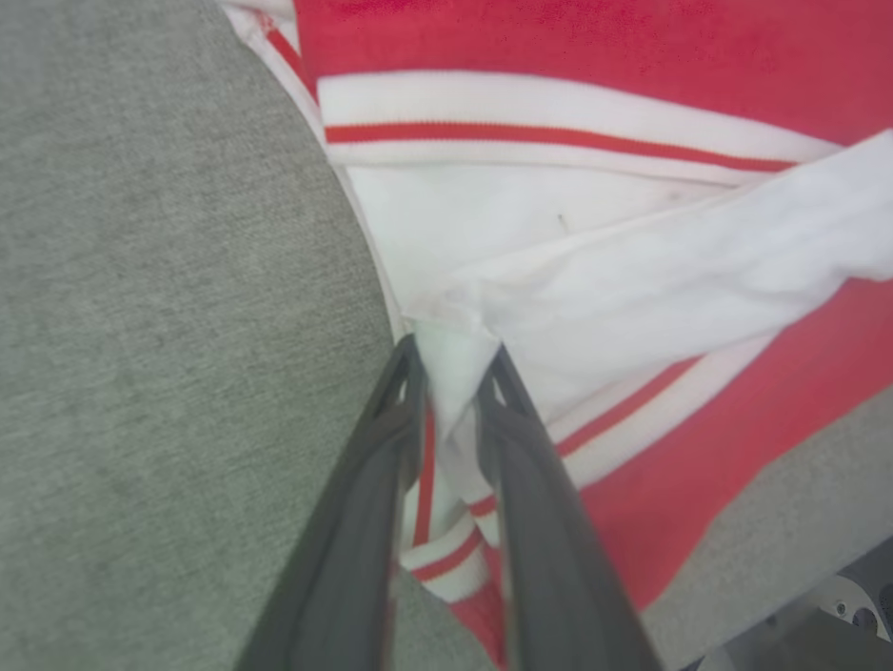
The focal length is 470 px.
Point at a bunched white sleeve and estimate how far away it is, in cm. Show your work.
Location: (671, 260)
Edge pixels: (661, 211), (705, 352)
Apparent span = √((705 - 661)² + (352 - 211)²) = 148 px
Physical span ≈ 3.9 cm
Depth = focal length × physical span / apparent span = 470 × 3.9 / 148 = 12.4 cm
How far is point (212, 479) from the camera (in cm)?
10.8
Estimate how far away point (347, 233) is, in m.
0.117
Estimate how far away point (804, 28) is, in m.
0.143
